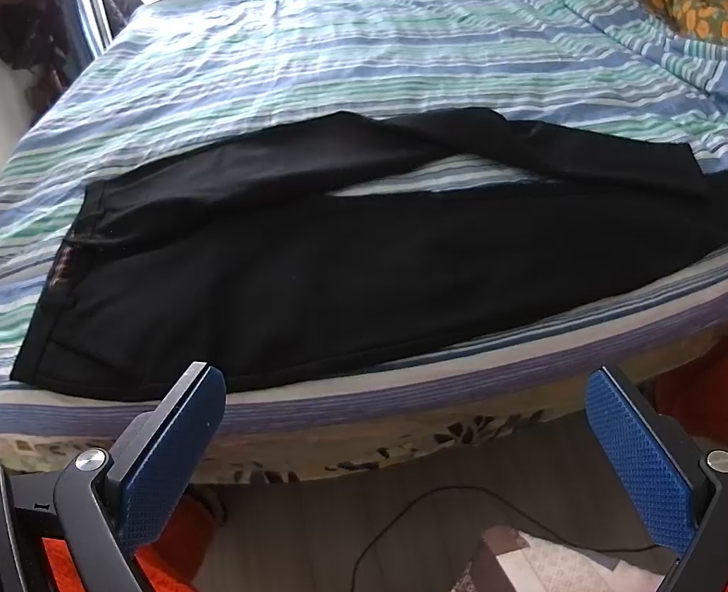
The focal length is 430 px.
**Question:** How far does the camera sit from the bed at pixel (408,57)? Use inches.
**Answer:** It's 31.1 inches away.

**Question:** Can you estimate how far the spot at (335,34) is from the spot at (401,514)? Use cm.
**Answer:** Around 105.7 centimetres, point to point.

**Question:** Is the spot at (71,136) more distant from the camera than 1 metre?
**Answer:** no

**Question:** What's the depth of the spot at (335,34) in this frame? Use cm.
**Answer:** I'd say 93.1 centimetres.

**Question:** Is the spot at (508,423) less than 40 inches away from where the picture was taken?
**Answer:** yes

